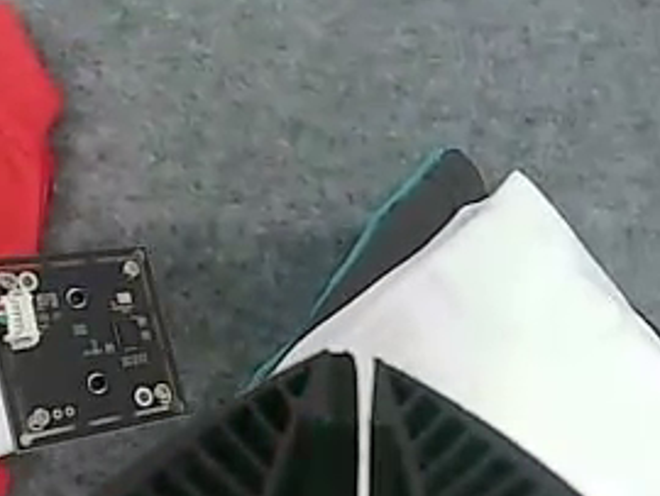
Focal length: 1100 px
(1) What is the distance between the camera and the folded white shirt at x=536, y=399? Answer in a sentence.
Solution: It's roughly 37.3 centimeters from the lens.
(2) Give the depth of point x=306, y=57 relative to the camera. Answer in a sentence.
Solution: The camera is 46.2 centimeters from point x=306, y=57.
(3) Is point x=504, y=30 more than 27 centimeters from where the picture was taken? True or false?
Solution: true
